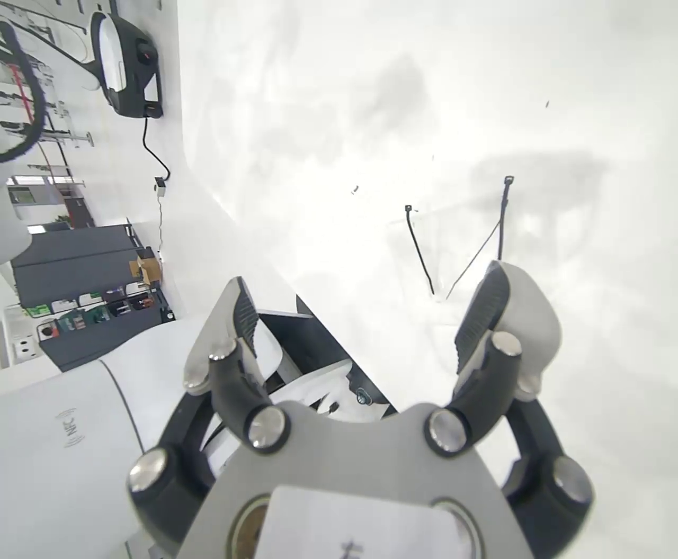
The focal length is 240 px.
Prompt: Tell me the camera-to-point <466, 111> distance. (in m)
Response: 0.176

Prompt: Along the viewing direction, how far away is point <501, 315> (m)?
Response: 0.076

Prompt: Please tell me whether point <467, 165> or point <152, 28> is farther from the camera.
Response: point <152, 28>

